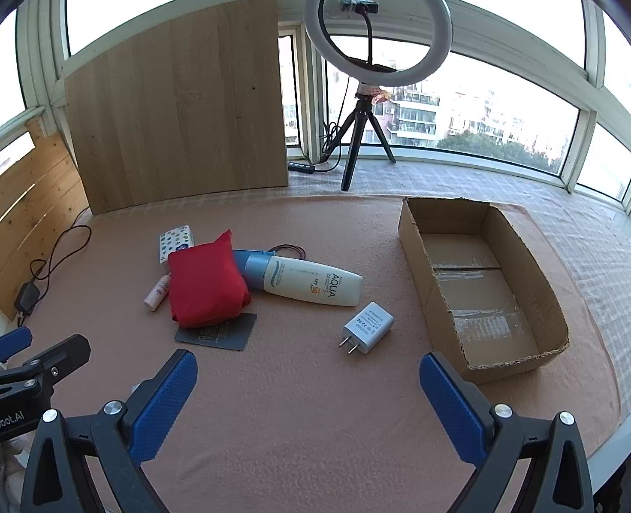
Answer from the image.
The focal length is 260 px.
The camera sees the dark card located at column 220, row 336 at a depth of 28.5 cm.
The red pouch located at column 207, row 285 lies at roughly 29.1 cm from the camera.
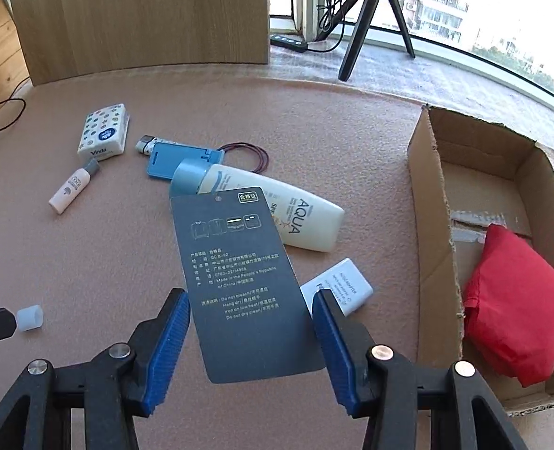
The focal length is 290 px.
The camera sees the cardboard box located at column 433, row 233 at a depth of 19.7 cm.
The spot at pixel column 113, row 334 lies at roughly 19.2 cm from the camera.
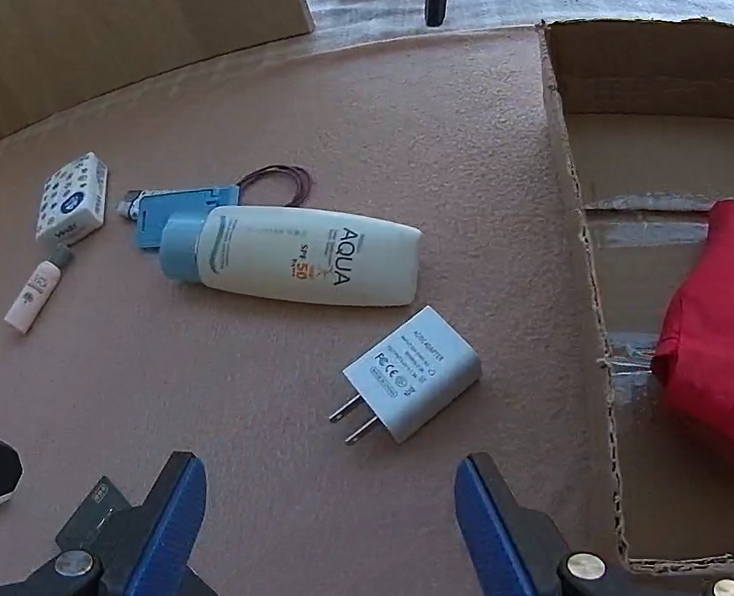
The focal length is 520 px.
The camera sees the white charger located at column 404, row 374 at a depth of 20.4 cm.
The cardboard box located at column 587, row 267 lies at roughly 16.2 cm from the camera.
